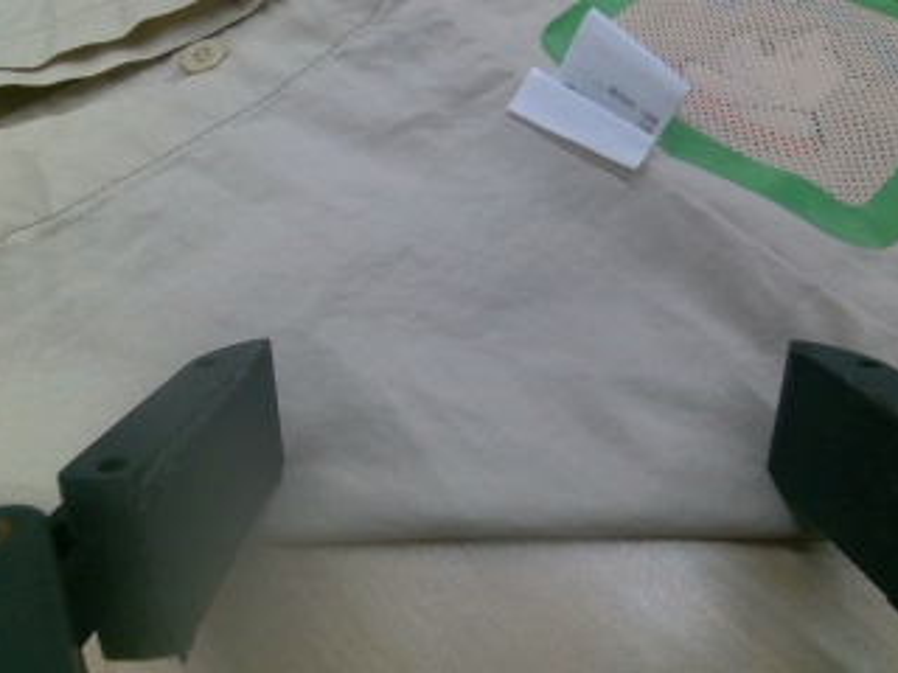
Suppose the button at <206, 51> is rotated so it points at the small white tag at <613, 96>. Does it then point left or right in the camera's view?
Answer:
right
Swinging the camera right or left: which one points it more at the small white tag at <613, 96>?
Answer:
right
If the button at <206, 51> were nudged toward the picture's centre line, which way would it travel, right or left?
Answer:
right
